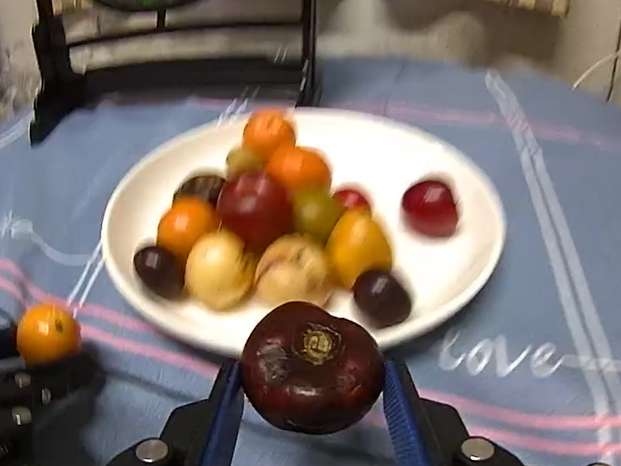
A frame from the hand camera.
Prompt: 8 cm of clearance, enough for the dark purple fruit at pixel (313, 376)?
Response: yep

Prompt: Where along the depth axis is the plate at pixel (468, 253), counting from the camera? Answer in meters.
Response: 0.245 m

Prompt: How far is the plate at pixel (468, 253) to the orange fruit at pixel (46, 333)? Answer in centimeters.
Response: 23.1 cm

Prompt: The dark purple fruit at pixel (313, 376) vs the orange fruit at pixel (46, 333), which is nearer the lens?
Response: the dark purple fruit

